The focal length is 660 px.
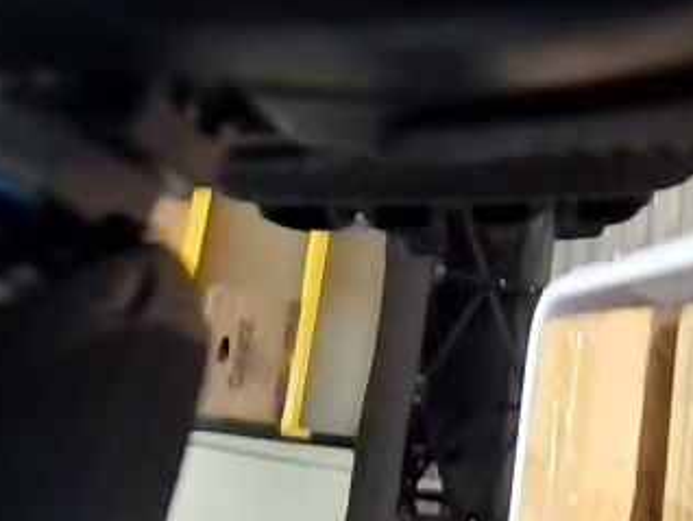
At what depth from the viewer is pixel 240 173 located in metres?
0.079

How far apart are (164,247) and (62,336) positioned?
0.67 inches

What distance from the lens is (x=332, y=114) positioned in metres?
0.063

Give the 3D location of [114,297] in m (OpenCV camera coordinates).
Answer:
(-0.024, 0.004, 0.068)

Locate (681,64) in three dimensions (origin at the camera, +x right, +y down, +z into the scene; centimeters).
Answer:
(2.7, -1.6, 5.5)

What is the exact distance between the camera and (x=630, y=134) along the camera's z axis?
6.3cm

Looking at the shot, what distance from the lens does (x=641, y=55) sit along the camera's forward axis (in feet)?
0.179

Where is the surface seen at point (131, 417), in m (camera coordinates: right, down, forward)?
(-0.024, 0.017, 0.072)

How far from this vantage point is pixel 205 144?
2.76 inches

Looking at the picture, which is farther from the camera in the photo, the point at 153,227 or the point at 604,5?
the point at 153,227

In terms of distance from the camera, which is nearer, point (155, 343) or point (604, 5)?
point (604, 5)

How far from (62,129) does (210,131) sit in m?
0.013

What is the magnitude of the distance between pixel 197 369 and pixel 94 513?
0.020 metres

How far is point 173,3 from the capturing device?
2.13 inches

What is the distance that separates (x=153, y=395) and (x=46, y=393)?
0.046 ft

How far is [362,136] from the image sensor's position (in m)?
0.066

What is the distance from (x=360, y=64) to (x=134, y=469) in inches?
1.99

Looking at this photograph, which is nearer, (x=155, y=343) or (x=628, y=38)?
(x=628, y=38)

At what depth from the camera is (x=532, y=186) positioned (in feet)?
0.260

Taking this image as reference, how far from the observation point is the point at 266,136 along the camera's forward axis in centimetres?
6.9
